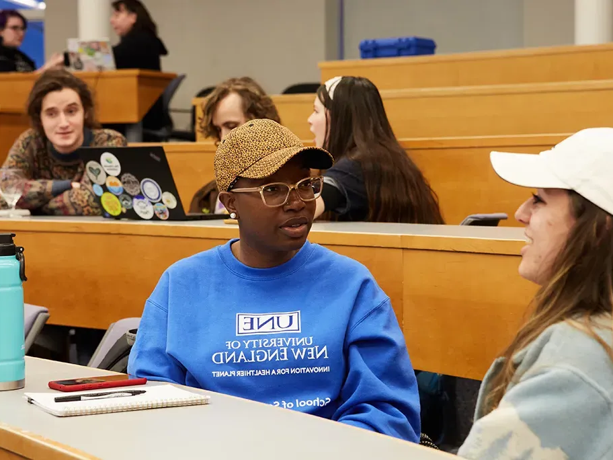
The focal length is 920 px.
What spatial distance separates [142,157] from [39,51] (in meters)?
8.57

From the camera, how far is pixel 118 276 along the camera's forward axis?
312cm

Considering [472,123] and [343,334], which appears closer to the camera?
[343,334]

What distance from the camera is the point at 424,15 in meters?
8.93

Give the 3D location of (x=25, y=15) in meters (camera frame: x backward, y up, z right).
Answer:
(-10.74, 2.50, -3.27)

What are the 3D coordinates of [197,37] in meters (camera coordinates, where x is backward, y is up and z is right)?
(-9.83, 2.05, -1.17)

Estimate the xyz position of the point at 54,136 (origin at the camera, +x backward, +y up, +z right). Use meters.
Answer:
(-3.86, 0.39, -1.05)

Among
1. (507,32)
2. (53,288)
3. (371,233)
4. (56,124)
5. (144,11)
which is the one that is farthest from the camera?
(507,32)

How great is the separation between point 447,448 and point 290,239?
1.20 meters

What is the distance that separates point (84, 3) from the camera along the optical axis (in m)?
7.53

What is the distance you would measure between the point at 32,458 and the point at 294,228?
2.32 feet

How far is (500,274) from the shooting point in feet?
7.60

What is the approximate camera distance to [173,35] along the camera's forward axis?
32.6ft

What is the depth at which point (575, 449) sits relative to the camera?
3.44ft

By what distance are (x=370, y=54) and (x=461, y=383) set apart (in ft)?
10.7

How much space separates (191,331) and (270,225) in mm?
252

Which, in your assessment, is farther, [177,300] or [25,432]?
[177,300]

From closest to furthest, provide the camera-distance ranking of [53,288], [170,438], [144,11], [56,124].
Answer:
[170,438]
[53,288]
[56,124]
[144,11]

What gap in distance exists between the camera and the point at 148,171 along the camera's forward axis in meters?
3.11

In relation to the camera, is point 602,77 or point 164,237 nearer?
point 164,237

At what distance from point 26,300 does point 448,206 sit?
1.75 m

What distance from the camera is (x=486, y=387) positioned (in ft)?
4.09

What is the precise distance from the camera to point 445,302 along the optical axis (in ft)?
7.98
